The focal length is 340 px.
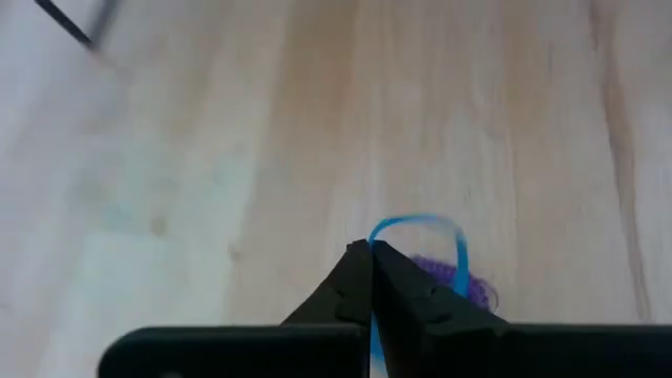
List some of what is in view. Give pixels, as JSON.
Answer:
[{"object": "thin blue ring", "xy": [424, 218]}]

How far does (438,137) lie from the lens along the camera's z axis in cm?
18.7

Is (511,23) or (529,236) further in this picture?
(511,23)

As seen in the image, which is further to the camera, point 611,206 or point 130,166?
point 130,166

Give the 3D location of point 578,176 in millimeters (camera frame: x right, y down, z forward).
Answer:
(118, -8, 167)

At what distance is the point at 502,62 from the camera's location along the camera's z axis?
19.7 centimetres

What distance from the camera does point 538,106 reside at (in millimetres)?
183

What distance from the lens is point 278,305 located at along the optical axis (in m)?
0.169

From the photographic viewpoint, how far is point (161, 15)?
0.260 m

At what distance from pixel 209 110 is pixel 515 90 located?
185 mm

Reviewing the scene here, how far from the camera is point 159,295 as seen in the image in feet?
0.592

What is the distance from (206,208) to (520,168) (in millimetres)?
171

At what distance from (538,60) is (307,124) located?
13.8cm

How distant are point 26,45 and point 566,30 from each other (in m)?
0.389

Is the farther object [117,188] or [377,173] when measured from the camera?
[117,188]

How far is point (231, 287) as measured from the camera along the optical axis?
0.577 feet

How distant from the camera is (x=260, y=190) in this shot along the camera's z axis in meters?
0.193

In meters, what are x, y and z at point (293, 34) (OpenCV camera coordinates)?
(-0.031, -0.108, 0.232)
